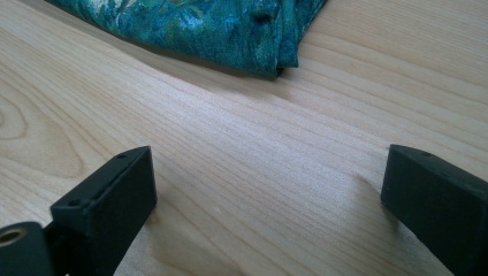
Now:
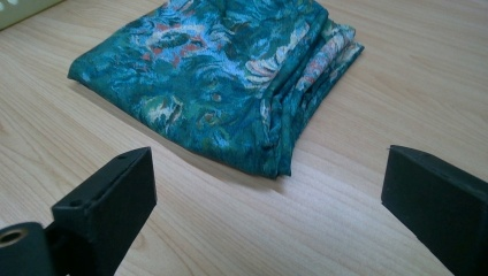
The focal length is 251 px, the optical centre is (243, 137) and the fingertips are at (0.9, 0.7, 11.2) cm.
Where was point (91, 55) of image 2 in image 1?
out of view
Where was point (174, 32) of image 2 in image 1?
out of view
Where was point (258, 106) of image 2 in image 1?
out of view
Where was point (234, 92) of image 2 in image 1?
out of view
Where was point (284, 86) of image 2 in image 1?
out of view
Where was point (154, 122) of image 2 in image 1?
[100, 12]
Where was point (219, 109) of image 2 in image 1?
out of view
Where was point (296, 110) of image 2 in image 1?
out of view
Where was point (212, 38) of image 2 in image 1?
out of view
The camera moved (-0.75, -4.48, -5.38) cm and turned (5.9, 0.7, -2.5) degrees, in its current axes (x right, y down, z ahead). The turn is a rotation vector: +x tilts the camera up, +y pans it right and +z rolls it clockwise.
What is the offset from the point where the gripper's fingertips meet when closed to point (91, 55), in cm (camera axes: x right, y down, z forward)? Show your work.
Same point in image 1: out of view, so can't triangulate
Estimated depth ≈ 21.3 cm
Right of the camera ≈ -13.0 cm
Down from the camera ≈ -7.1 cm
From the fingertips = (right, down, depth) − fingertips = (-13.0, -7.1, 21.3) − (0.9, 0.7, 11.2) = (-13.9, -7.8, 10.1) cm
If I closed now, would that point be between the fingertips? no
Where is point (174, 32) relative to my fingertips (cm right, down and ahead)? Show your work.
Same point in image 1: out of view, so can't triangulate
Estimated depth ≈ 24.8 cm
Right of the camera ≈ -6.9 cm
Down from the camera ≈ -10.5 cm
From the fingertips = (right, down, depth) − fingertips = (-6.9, -10.5, 24.8) − (0.9, 0.7, 11.2) = (-7.8, -11.2, 13.6) cm
If I closed now, would that point be between the fingertips? no
